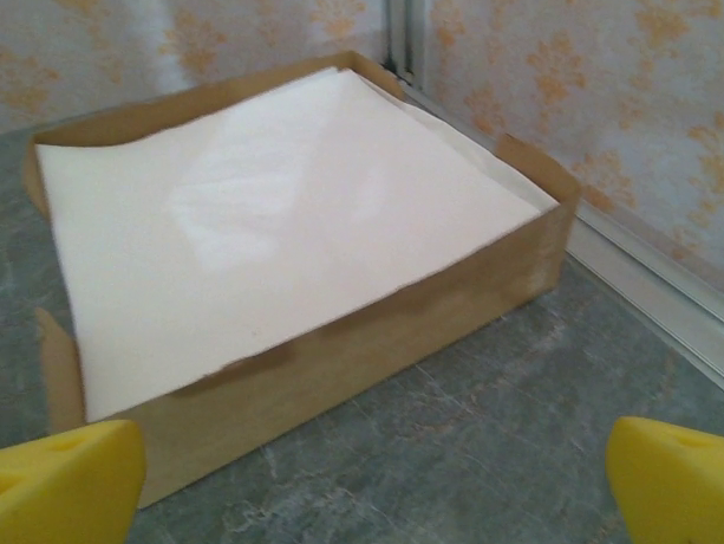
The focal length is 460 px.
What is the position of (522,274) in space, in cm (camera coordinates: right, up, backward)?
(7.2, -0.1, -20.6)

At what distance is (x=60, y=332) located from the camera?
16.4cm

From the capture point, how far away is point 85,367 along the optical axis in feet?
0.513

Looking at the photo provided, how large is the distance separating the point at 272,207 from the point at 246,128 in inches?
3.16

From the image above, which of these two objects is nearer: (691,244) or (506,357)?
(506,357)

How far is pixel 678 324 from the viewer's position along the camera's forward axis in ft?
0.697

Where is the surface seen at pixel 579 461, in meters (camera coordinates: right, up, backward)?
(0.081, -0.071, -0.169)

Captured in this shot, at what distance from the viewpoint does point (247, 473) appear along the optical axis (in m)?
0.176

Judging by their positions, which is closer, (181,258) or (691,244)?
(181,258)

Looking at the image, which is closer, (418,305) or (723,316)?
(418,305)

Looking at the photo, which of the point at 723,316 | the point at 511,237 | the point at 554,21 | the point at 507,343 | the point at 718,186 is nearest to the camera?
the point at 511,237

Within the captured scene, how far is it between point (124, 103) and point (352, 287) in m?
0.360

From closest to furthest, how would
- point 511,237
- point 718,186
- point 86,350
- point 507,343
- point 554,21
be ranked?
point 86,350, point 511,237, point 507,343, point 718,186, point 554,21

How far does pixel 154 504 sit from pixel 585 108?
1.150 ft

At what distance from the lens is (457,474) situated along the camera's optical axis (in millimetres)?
170

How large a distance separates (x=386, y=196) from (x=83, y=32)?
32.9 cm

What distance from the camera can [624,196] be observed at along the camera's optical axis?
32.3cm

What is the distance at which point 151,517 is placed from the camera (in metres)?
0.167

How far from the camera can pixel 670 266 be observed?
10.40 inches

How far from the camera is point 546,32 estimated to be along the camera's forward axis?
0.334 m

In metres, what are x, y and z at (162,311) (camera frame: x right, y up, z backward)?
(-0.074, -0.015, -0.173)

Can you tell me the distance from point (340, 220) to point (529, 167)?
94 mm

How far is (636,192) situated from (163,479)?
0.327 m
